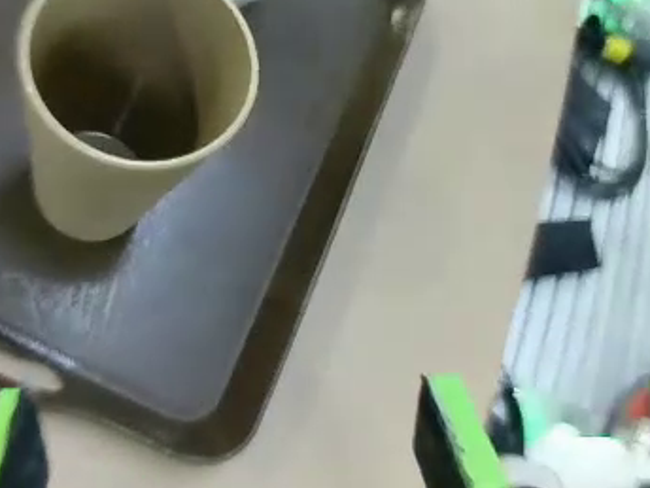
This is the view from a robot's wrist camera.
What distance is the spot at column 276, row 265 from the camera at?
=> That's 409 millimetres.
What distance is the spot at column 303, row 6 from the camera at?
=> That's 466 millimetres.
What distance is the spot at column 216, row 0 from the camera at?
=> That's 252 millimetres.
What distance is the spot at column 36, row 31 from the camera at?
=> That's 226 millimetres.
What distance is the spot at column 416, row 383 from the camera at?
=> That's 436 millimetres.
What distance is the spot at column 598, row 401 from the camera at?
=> That's 690 millimetres.
